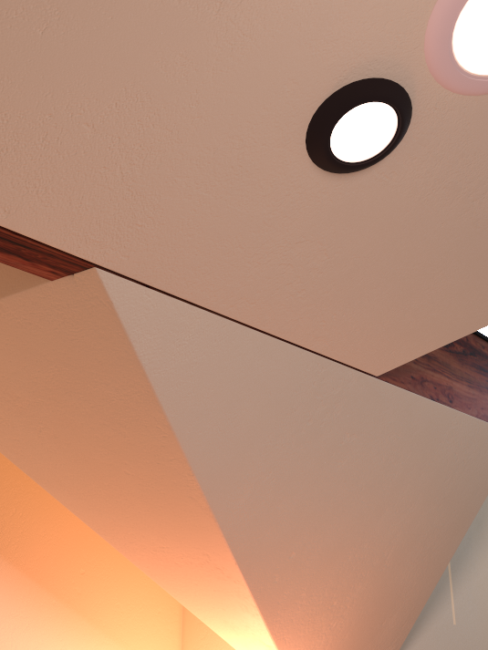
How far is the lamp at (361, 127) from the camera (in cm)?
164.0
